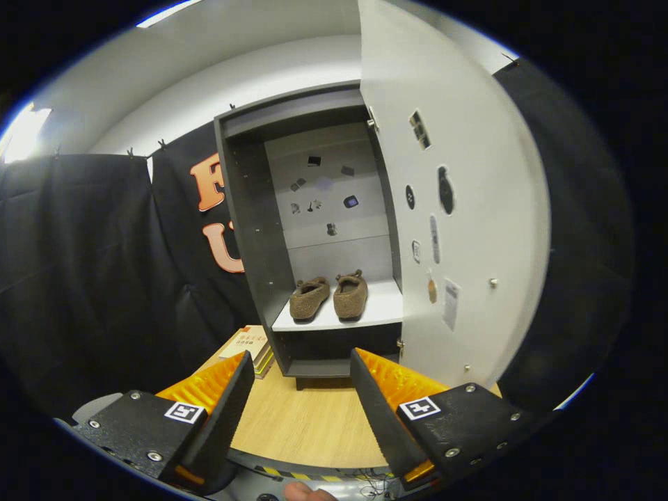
How much farther away does the surface at (133, 245) sit than the surface at (131, 331), in mm? Roughly is fine.
Answer:
About 120 mm.
How much farther away does the surface at (296, 277) sit than the surface at (419, 382), in mm? Roughly is fine.
Answer:
About 696 mm.
Say the depth of the surface at (346, 150). Answer in mm. Roughly is fine.
Answer:
About 680 mm.
Give an estimate of the distance between the surface at (419, 382) and the surface at (309, 239). Answer in mm. Roughly is fine.
Answer:
About 676 mm.
